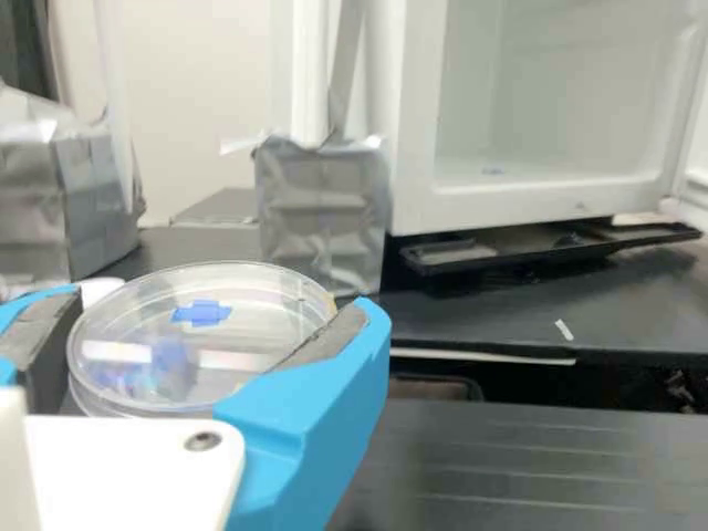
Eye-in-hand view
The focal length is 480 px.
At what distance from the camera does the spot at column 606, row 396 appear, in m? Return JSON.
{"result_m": 0.309}

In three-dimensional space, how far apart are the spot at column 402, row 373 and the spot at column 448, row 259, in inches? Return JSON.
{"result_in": 4.1}

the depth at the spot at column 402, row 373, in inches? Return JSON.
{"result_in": 12.1}

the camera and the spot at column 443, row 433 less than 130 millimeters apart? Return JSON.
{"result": false}

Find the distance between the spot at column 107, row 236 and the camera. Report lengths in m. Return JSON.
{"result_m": 0.436}

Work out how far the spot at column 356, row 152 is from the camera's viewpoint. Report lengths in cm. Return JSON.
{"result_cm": 33.4}

